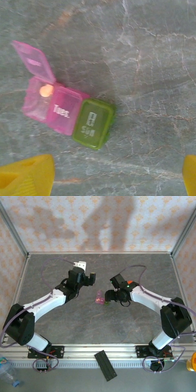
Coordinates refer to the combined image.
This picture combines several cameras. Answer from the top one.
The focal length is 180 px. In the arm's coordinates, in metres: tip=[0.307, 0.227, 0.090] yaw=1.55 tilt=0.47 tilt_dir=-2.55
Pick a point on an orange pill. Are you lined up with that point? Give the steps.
Orange pill: at (46, 90)
Spot straight below the gripper: (140, 130)
Gap right in the picture ≈ -0.090 m
Gap up in the picture ≈ 0.037 m
Picture right, in the arm's axes = (cos(yaw), sin(yaw)) = (cos(1.55), sin(1.55)) = (0.021, 1.000)
Picture up, in the arm's axes = (-sin(yaw), cos(yaw)) = (-1.000, 0.021)
Move = gap right × picture right + gap up × picture up = -0.090 × (0.021, 1.000) + 0.037 × (-1.000, 0.021) = (-0.039, -0.089) m
Target = tip + move = (0.307, 0.227) + (-0.039, -0.089) = (0.268, 0.138) m
Length of the move = √((-0.039)² + (-0.089)²) = 0.097 m
Lined up (within 0.02 m)? 0.097 ≥ 0.02, so no
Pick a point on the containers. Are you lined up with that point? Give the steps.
Containers: at (65, 110)
Spot straight below the gripper: (140, 130)
Gap right in the picture ≈ -0.063 m
Gap up in the picture ≈ 0.020 m
Picture right, in the arm's axes = (cos(yaw), sin(yaw)) = (cos(1.55), sin(1.55)) = (0.021, 1.000)
Picture up, in the arm's axes = (-sin(yaw), cos(yaw)) = (-1.000, 0.021)
Move = gap right × picture right + gap up × picture up = -0.063 × (0.021, 1.000) + 0.020 × (-1.000, 0.021) = (-0.021, -0.063) m
Target = tip + move = (0.307, 0.227) + (-0.021, -0.063) = (0.286, 0.164) m
Length of the move = √((-0.021)² + (-0.063)²) = 0.066 m
Lined up (within 0.02 m)? 0.066 ≥ 0.02, so no
